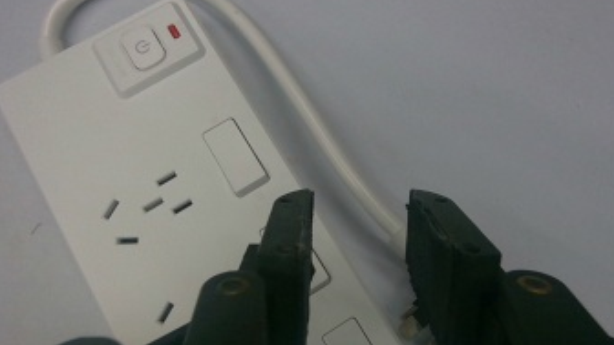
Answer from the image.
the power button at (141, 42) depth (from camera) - 6.2 inches.
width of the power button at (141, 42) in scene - 0.5 inches.
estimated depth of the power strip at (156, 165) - 5.9 inches.
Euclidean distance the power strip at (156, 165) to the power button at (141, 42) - 2.0 inches.
